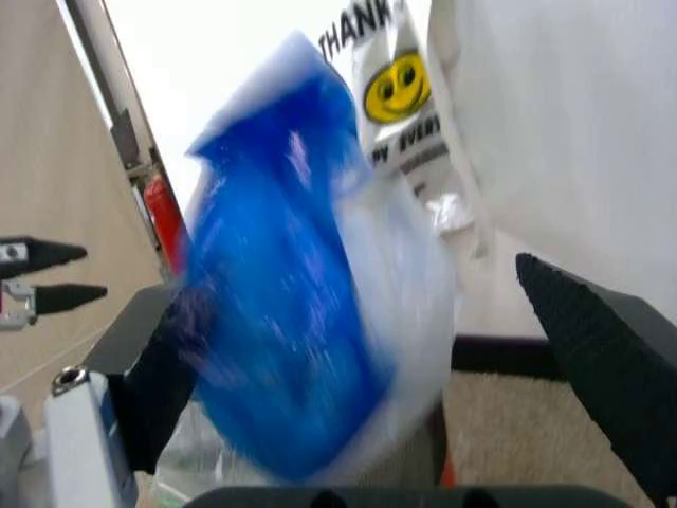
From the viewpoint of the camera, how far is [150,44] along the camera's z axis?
2.784ft

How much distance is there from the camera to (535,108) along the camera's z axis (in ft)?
1.29

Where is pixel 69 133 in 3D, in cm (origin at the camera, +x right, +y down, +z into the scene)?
(-131.7, -45.0, 169.5)

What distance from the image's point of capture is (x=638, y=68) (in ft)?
1.09

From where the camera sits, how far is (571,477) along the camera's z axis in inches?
14.92

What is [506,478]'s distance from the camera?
0.41m

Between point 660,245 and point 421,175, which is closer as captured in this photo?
point 660,245

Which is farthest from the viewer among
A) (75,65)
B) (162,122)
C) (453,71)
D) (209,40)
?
(75,65)

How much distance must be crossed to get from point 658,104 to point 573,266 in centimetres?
15.0

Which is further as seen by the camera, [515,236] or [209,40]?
[209,40]

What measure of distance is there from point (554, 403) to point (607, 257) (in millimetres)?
157

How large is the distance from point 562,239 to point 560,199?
0.04 m

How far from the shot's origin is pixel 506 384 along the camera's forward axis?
0.50 metres

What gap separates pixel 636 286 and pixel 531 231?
11.6 centimetres

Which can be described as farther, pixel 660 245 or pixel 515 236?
pixel 515 236

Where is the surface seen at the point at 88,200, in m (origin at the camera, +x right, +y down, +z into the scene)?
(-1.301, -0.215, 1.806)

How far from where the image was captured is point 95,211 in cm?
184.2

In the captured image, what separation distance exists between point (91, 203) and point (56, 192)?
16.6 centimetres

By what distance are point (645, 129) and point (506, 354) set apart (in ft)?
0.88

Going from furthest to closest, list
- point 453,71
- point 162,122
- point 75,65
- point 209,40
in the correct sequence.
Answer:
point 75,65, point 162,122, point 209,40, point 453,71

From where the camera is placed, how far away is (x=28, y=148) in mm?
1548

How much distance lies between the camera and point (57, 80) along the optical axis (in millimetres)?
1625

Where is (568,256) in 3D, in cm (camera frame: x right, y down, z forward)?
(28.9, 0.2, 41.9)
